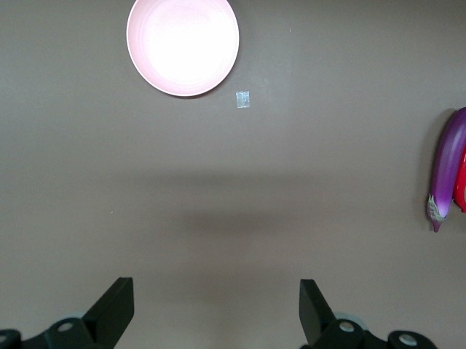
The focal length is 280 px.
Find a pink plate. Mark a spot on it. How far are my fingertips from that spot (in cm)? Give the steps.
Where the fingertips would meet: at (217, 284), depth ≈ 16.4 cm
Pink plate: at (183, 41), depth ≈ 51.2 cm
Ahead = object depth - fingertip depth = 51.2 - 16.4 = 34.8 cm
Right of the fingertips ≈ -8.4 cm
Down from the fingertips ≈ -31.1 cm
Total distance = sqrt(ahead^2 + right^2 + down^2) = sqrt(34.8^2 + (-8.4)^2 + (-31.1)^2) = 47.4 cm
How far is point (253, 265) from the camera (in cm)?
60.1
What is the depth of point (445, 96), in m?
0.540
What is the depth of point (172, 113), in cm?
54.1
